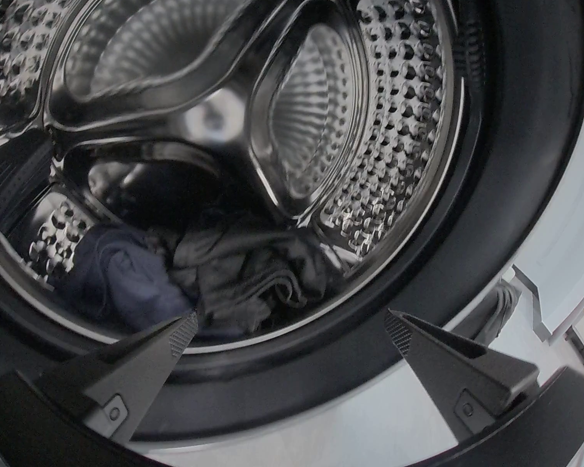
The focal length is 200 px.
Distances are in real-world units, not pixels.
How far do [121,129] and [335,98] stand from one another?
1.065 feet

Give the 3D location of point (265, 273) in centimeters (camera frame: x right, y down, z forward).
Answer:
(-2.3, 3.6, 18.0)

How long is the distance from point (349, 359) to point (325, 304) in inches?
2.26

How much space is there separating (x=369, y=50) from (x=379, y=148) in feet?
0.503

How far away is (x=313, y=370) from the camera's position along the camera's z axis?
156 mm

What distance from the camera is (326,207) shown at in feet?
1.335

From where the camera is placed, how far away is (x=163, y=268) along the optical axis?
17.7 cm

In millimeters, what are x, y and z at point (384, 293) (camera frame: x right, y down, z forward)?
(83, 55, 170)

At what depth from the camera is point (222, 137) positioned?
237 mm

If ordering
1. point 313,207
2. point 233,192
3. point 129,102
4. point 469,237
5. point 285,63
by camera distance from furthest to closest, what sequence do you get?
1. point 313,207
2. point 233,192
3. point 285,63
4. point 129,102
5. point 469,237

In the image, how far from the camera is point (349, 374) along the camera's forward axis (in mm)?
145

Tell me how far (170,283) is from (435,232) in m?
0.240

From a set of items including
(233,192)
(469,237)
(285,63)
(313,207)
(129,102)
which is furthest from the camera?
(313,207)

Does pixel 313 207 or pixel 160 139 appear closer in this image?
pixel 160 139

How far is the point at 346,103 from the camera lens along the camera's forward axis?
11.37 inches

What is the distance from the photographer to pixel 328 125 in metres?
0.320

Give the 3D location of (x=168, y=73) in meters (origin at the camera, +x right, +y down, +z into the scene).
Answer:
(-0.142, -0.182, 0.163)

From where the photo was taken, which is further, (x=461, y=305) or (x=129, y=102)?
(x=129, y=102)

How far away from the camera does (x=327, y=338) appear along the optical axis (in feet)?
0.574

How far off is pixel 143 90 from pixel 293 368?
1.103ft

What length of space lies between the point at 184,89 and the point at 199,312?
24.8cm

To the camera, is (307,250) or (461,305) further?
(307,250)

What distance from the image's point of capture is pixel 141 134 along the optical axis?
0.650 ft
